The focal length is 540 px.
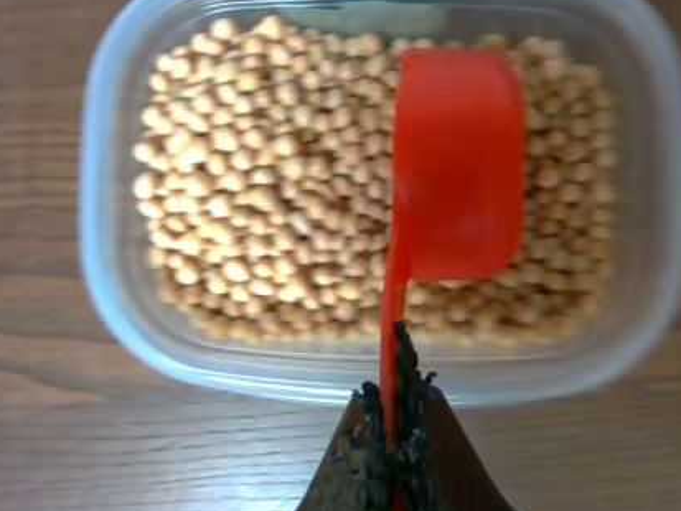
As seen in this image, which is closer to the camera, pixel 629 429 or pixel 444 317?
pixel 444 317

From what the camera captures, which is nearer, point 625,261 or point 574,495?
point 625,261

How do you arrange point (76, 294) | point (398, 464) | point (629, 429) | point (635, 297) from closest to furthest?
1. point (398, 464)
2. point (635, 297)
3. point (629, 429)
4. point (76, 294)

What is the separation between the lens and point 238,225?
15.5 cm

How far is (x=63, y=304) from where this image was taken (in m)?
0.23

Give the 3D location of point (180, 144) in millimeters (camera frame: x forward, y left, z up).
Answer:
(155, 45, 32)

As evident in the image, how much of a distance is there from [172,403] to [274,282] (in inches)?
3.66

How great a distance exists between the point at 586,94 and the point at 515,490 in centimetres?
14.9

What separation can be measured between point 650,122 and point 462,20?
0.198 ft

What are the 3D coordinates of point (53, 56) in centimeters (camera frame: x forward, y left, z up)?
(22.6, 11.7, 8.2)

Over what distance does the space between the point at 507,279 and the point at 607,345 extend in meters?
0.03

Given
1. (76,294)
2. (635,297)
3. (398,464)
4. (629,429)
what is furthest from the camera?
(76,294)

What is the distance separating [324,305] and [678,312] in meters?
0.14

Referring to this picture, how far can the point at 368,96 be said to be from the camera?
160mm

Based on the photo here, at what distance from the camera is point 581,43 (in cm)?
14.8

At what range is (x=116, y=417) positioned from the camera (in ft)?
0.73

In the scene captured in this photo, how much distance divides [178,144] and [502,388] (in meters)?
0.11

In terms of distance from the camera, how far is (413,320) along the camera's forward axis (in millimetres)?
159

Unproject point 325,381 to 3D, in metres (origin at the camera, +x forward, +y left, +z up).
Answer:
(0.143, 0.004, -0.033)

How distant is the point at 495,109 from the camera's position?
0.11m

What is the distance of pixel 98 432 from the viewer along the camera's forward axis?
0.22 meters

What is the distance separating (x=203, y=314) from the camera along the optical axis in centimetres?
15.7
